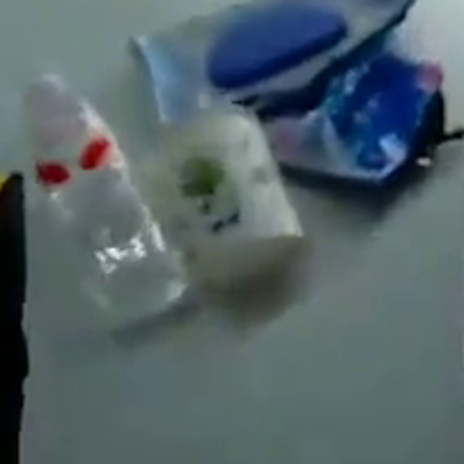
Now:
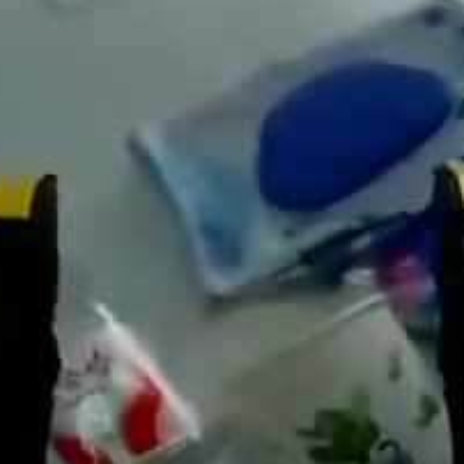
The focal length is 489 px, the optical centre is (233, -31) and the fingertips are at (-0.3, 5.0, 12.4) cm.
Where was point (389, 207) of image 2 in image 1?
[283, 85]
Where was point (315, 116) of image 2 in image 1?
[251, 32]
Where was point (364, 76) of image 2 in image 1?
[290, 12]
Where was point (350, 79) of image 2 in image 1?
[280, 13]
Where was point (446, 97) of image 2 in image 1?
[341, 26]
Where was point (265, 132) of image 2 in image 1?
[216, 41]
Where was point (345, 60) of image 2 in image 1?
[281, 2]
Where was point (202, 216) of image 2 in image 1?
[165, 84]
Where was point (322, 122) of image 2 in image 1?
[254, 36]
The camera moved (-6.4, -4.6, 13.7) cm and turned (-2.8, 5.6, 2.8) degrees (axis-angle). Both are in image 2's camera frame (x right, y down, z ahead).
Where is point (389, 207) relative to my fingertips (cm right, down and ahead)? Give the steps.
Match in image 1: (283, 85)
Lens distortion: too large to triangulate
Depth by eye ≈ 19.5 cm
Right of the camera ≈ 7.1 cm
Down from the camera ≈ 10.8 cm
From the fingertips = (right, down, depth) − fingertips = (7.1, 10.8, 19.5) − (-0.3, 5.0, 12.4) = (7.4, 5.8, 7.1) cm
Between the fingers? no
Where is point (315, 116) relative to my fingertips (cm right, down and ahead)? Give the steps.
Match in image 1: (251, 32)
Lens distortion: small
With the camera's turn undone = (251, 32) rotated by (2.8, -5.6, -2.8) degrees = (206, 8)
Parallax in x = 206 − 315 = -109 px
Pixels from centre = 206 − 233 = -27 px
Depth = (focal length × move right − pixels from centre × move ahead) / parallax = (489 × (-6.4) − (-27) × 13.7) / (-109) = (-3129.6 − (-369.9)) / (-109) = -2759.7 / (-109) = 25.3 cm
Right of the camera ≈ 4.5 cm
Down from the camera ≈ 7.9 cm
From the fingertips = (right, down, depth) − fingertips = (4.5, 7.9, 25.3) − (-0.3, 5.0, 12.4) = (4.8, 2.9, 12.9) cm
Between the fingers? no
